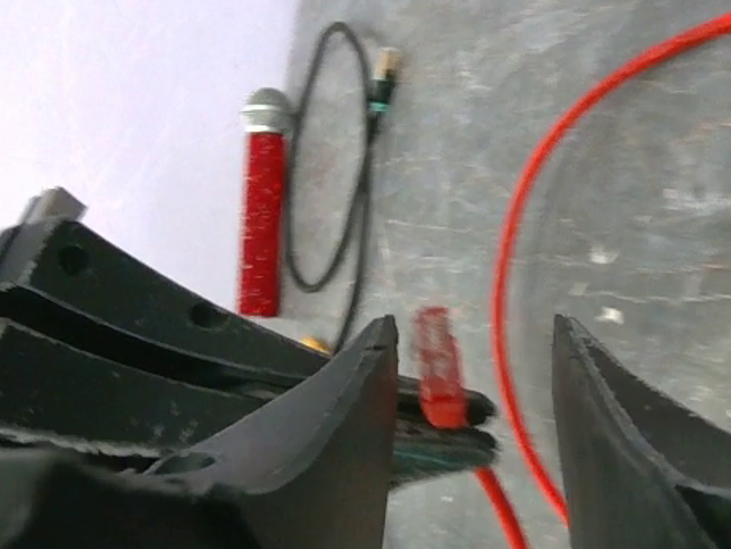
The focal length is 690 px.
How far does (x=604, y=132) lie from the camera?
0.261m

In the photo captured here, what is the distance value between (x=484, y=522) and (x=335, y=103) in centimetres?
38.9

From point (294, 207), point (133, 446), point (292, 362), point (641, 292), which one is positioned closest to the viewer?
point (133, 446)

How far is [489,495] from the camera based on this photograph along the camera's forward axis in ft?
1.051

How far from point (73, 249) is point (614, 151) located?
18.9 cm

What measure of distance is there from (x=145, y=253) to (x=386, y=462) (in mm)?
773

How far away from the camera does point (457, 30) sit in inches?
15.45

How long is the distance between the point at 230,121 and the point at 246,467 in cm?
79.8

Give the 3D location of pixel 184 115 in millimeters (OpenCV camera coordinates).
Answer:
(-201, -182, 818)

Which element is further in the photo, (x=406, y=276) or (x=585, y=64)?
(x=406, y=276)

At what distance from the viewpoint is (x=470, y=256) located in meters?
0.355

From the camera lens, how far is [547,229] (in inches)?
11.56

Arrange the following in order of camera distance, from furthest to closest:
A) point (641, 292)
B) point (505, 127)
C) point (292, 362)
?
point (505, 127) > point (641, 292) > point (292, 362)

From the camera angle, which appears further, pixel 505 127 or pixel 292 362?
pixel 505 127

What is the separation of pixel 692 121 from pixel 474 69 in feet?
0.551

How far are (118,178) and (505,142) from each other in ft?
1.950

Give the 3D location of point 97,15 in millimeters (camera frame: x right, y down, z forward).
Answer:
(-277, -274, 765)

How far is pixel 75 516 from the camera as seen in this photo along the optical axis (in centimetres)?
3.9

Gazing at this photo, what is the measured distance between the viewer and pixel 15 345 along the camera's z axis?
0.500 feet

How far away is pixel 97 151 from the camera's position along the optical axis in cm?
80.3

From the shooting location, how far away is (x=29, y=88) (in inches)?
30.20

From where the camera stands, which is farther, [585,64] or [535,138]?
[535,138]

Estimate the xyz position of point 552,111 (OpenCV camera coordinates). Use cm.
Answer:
(8.4, -7.3, 29.5)
